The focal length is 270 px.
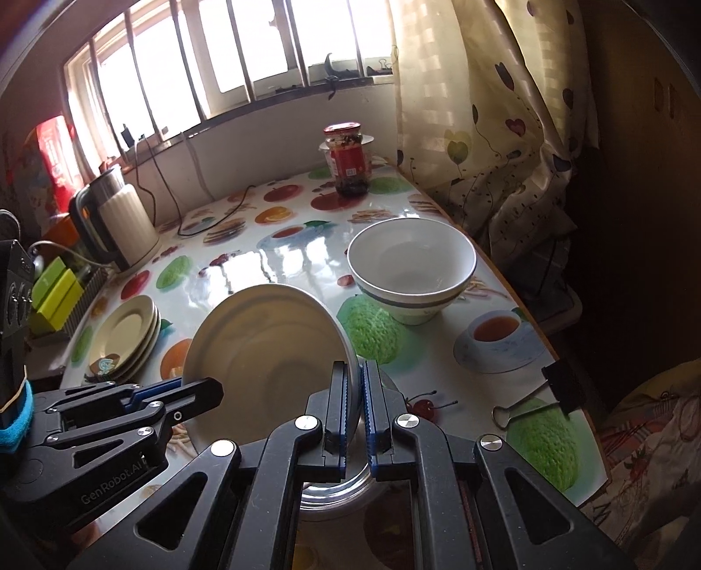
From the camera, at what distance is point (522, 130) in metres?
0.430

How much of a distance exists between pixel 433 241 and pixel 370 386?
0.192 meters

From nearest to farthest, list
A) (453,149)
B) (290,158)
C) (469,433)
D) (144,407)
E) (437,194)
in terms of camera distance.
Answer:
(144,407) → (469,433) → (453,149) → (437,194) → (290,158)

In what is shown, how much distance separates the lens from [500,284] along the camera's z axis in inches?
10.66

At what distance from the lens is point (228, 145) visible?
0.563 meters

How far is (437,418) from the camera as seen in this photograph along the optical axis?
18.9 cm

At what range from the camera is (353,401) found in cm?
10.1

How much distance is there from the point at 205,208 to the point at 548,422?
78.7 centimetres

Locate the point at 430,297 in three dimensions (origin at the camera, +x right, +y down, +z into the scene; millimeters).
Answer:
(57, 0, 186)

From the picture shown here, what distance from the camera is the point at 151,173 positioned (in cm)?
54.4

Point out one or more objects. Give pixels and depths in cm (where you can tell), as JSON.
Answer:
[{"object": "steel dish", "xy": [338, 491]}, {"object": "stacked bowls", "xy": [412, 267], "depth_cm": 25.8}]

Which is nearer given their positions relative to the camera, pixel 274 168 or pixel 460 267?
pixel 460 267

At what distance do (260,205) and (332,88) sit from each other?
346 mm

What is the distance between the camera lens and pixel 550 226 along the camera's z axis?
56.5 centimetres

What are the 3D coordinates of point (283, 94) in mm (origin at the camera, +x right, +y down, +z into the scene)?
(-163, -497, 505)

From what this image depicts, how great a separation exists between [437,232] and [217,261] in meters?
0.344

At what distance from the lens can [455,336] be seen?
0.779 ft

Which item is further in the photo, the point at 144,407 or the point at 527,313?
the point at 527,313
